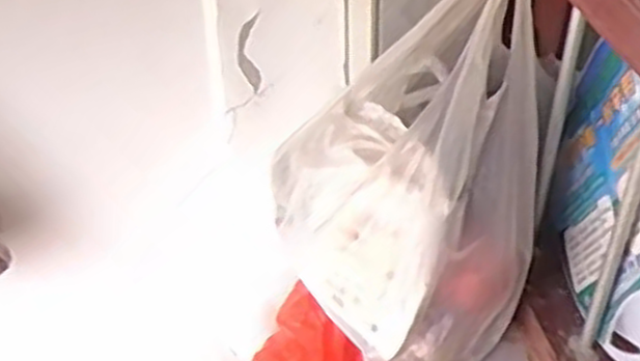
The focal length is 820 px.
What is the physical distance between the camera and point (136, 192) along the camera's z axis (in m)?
1.04

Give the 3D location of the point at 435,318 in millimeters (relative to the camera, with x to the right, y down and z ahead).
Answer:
(95, 114, 683)

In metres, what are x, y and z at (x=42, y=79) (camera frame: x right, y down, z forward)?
(-0.286, -0.104, 0.850)

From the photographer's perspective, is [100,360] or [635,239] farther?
[100,360]

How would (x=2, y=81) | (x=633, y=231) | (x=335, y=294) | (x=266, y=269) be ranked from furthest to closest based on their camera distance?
1. (x=266, y=269)
2. (x=2, y=81)
3. (x=335, y=294)
4. (x=633, y=231)

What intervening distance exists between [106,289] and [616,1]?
2.720 feet

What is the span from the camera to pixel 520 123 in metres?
0.67

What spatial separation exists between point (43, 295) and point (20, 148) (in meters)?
0.26

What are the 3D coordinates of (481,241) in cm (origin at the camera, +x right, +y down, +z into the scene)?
(13.1, 4.9, 66.8)

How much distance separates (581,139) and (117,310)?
70.4 cm

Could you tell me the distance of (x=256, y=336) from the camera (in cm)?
121.8

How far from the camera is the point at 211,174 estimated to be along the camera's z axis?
103.7 cm

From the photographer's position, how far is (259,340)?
1.22 m

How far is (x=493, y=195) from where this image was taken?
667mm

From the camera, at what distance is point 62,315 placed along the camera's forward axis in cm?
115.1

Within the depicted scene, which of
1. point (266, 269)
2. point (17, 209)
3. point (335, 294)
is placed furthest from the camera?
point (266, 269)

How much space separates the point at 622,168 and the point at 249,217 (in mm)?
562

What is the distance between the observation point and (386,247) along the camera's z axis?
682 mm

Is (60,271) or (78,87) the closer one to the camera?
(78,87)

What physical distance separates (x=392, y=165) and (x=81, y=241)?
0.57 meters

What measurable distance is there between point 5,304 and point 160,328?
21.1 centimetres

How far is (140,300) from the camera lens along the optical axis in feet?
3.82

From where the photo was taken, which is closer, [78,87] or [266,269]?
[78,87]
